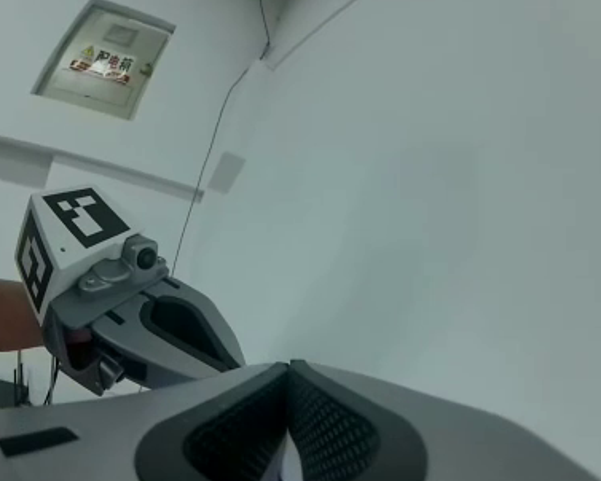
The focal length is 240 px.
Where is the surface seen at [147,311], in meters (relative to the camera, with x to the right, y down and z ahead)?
(-0.109, 0.050, 0.151)

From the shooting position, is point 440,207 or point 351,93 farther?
point 351,93

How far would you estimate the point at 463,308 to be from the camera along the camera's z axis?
0.279 metres

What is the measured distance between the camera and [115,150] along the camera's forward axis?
0.793 meters

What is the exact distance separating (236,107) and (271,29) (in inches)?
27.10

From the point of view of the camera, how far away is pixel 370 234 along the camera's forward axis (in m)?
0.420

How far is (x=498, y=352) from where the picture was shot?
0.229 m

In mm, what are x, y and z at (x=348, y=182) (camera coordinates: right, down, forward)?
(99, -121, 490)

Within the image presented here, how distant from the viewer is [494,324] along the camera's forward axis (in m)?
0.242

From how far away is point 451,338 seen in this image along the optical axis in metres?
0.278

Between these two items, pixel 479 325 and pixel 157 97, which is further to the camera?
pixel 157 97

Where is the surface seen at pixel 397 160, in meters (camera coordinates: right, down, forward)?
(0.175, -0.146, 0.409)

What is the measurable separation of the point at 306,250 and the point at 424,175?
28.8cm

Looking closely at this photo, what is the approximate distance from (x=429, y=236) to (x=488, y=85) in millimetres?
268

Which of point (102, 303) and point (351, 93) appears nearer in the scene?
point (102, 303)

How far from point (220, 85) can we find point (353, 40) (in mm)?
715

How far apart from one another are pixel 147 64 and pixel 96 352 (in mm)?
1265

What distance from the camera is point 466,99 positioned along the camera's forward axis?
1.049ft

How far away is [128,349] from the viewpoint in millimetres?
119

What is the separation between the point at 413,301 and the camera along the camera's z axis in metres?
0.334

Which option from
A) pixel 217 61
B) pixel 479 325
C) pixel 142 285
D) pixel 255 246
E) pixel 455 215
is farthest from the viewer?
pixel 217 61

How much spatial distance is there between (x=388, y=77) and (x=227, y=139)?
70.3 centimetres

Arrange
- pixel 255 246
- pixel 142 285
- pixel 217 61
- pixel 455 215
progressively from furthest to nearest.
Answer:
pixel 217 61
pixel 255 246
pixel 455 215
pixel 142 285
